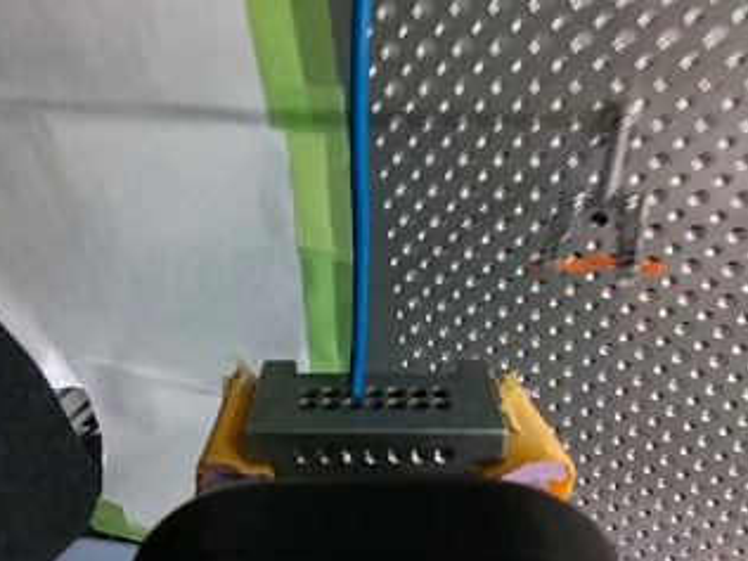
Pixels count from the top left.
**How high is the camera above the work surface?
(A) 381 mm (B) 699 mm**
A

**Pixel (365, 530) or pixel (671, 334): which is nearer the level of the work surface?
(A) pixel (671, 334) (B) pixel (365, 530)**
A

